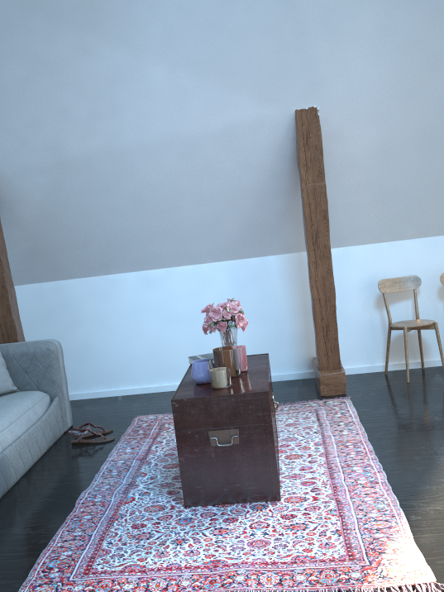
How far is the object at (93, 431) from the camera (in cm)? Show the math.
Opposite edges: (68, 433), (111, 429)
Real span ≈ 27.9 cm
Span in pixels = √((111 − 68)² + (433 − 429)²) = 43 px
Focal length ≈ 730 px
Distance = focal length × real span / span in pixels = 730 × 27.9 / 43 = 473.7 cm
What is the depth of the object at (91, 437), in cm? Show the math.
Opposite edges: (71, 441), (114, 437)
Real span ≈ 26.4 cm
Span in pixels = √((114 − 71)² + (441 − 437)²) = 43 px
Distance = focal length × real span / span in pixels = 730 × 26.4 / 43 = 448.2 cm
